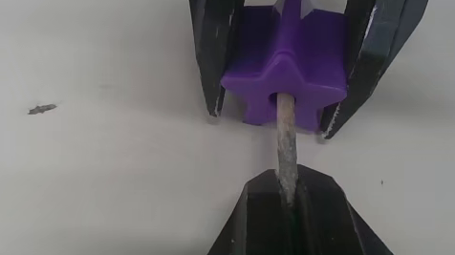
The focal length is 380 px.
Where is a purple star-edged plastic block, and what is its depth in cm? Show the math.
Location: (291, 43)
Edges: (235, 48), (342, 60)
Apparent size = sqrt((342 - 235)^2 + (60 - 48)^2) = 108 px
Actual size ≈ 2.8 cm
Depth = focal length * actual size / apparent size = 380 * 2.8 / 108 = 9.9 cm
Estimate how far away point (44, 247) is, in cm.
8.9
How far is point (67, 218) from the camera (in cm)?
9.3
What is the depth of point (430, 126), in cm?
12.0
